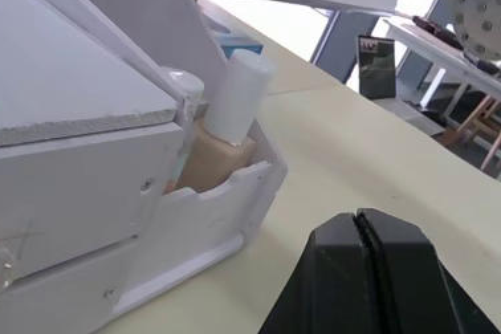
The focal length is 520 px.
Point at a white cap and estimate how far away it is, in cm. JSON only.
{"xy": [237, 98], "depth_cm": 26.8}
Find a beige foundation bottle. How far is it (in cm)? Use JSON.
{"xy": [223, 147], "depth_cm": 27.5}
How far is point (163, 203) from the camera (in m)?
0.23
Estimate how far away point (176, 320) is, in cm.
26.0
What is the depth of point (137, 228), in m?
0.20
